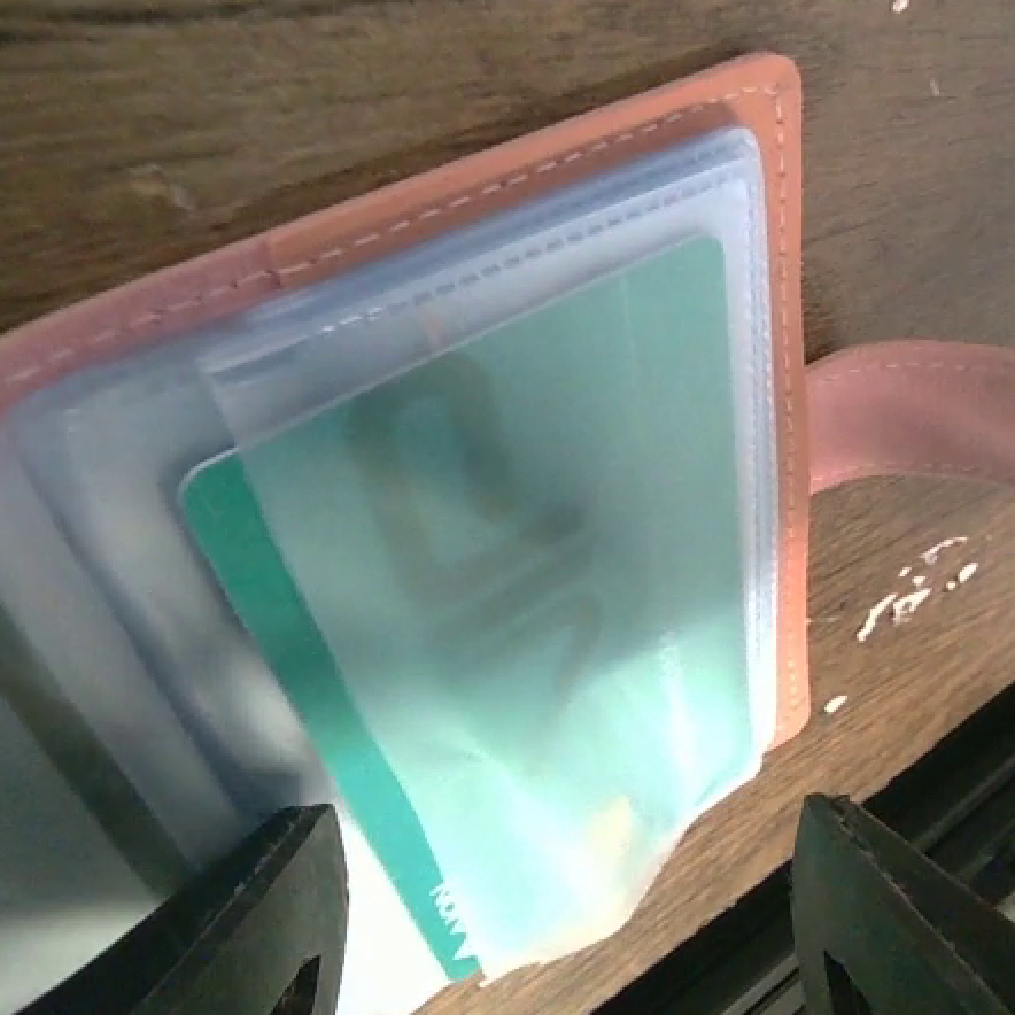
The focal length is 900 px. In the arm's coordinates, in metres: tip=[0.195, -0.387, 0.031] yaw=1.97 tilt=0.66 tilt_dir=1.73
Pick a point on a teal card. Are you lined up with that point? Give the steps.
Teal card: at (533, 634)
Where the gripper would land if lowered vertically: (502, 779)
Error right in the image: about 0.005 m
Error up in the image: about 0.020 m
Image right, in the arm's axes = (cos(yaw), sin(yaw)) = (cos(1.97), sin(1.97)) = (-0.389, 0.921)
Image up, in the arm's axes = (-sin(yaw), cos(yaw)) = (-0.921, -0.389)
Move = error right * image right + error up * image up = 0.005 * (-0.389, 0.921) + 0.020 * (-0.921, -0.389) = (-0.020, -0.003) m
New position = tip + move = (0.195, -0.387) + (-0.020, -0.003) = (0.175, -0.390) m
Length of the move = sqrt((-0.020)^2 + (-0.003)^2) = 0.02022 m
Lined up (within 0.02 m)? 0.02022 >= 0.02, so no
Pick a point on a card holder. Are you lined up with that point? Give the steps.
Card holder: at (510, 267)
Where the gripper would land if lowered vertically: (502, 779)
Error right in the image: about 0.006 m
Error up in the image: about 0.058 m
Image right, in the arm's axes = (cos(yaw), sin(yaw)) = (cos(1.97), sin(1.97)) = (-0.389, 0.921)
Image up, in the arm's axes = (-sin(yaw), cos(yaw)) = (-0.921, -0.389)
Move = error right * image right + error up * image up = 0.006 * (-0.389, 0.921) + 0.058 * (-0.921, -0.389) = (-0.056, -0.017) m
New position = tip + move = (0.195, -0.387) + (-0.056, -0.017) = (0.139, -0.404) m
Length of the move = sqrt((-0.056)^2 + (-0.017)^2) = 0.059 m
Lined up (within 0.02 m)? 0.059 >= 0.02, so no
